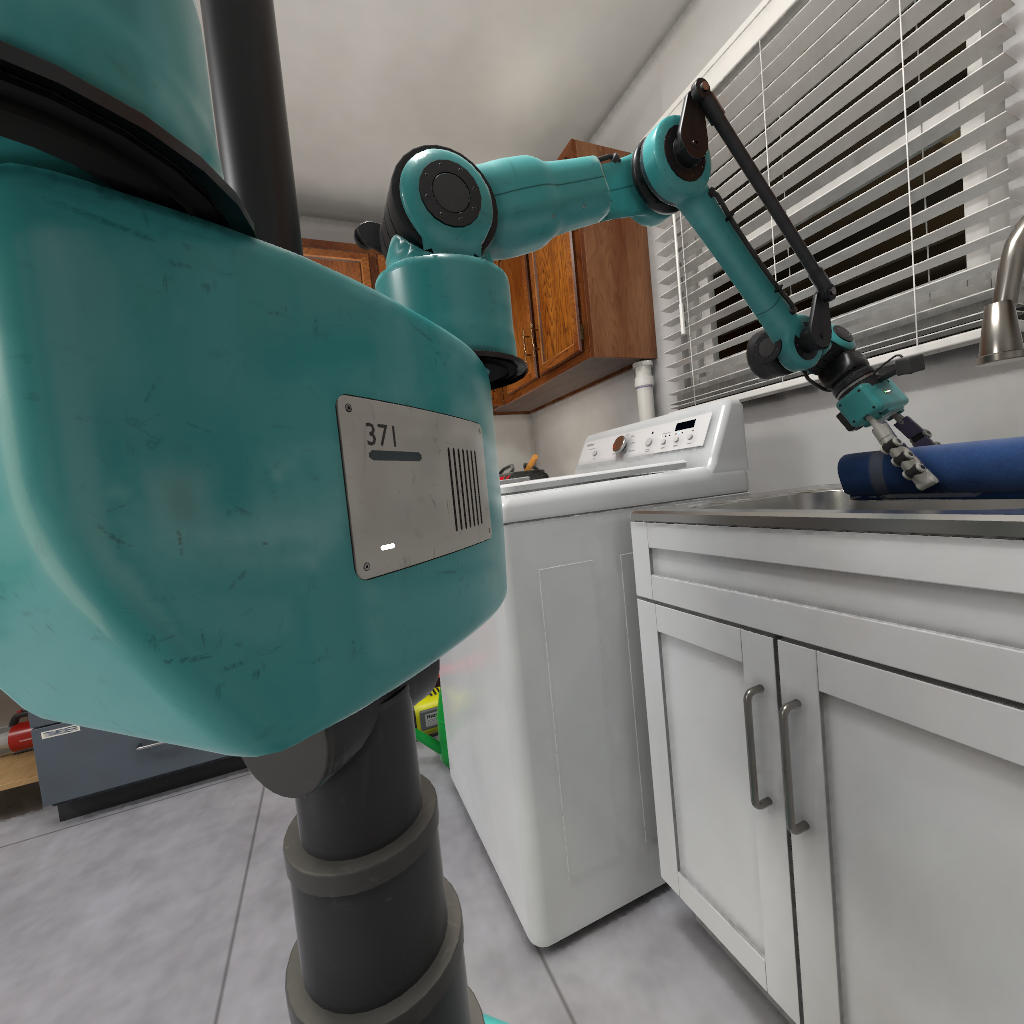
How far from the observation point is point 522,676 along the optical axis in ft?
2.948

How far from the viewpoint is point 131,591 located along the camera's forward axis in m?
0.172

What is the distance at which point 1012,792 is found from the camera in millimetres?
434

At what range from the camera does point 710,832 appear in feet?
2.679

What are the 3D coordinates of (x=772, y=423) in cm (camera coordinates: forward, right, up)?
(133.7, 77.2, 26.2)

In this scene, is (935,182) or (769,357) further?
(935,182)

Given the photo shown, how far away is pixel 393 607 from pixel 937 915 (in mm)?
712

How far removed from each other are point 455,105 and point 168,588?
221.0cm

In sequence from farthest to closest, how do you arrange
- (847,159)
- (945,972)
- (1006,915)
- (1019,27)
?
(847,159) > (1019,27) > (945,972) > (1006,915)

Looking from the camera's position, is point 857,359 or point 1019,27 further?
point 1019,27

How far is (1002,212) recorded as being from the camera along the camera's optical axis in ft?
2.779

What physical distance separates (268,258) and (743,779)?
905mm

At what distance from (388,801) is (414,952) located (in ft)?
0.380

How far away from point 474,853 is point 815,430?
4.819ft

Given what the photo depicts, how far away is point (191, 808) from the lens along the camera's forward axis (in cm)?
152.6

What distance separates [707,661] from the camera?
2.547 ft

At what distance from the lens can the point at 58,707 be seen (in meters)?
0.241

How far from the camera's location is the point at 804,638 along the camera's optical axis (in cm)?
60.2

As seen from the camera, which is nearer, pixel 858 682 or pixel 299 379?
pixel 299 379

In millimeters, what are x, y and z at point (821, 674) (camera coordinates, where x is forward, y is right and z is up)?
(586, 402, -211)

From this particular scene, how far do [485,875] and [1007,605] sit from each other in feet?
4.012

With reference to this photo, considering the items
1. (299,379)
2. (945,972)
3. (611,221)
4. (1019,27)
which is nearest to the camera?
(299,379)

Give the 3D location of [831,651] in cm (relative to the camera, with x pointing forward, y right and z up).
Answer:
(58.2, 41.2, -18.0)
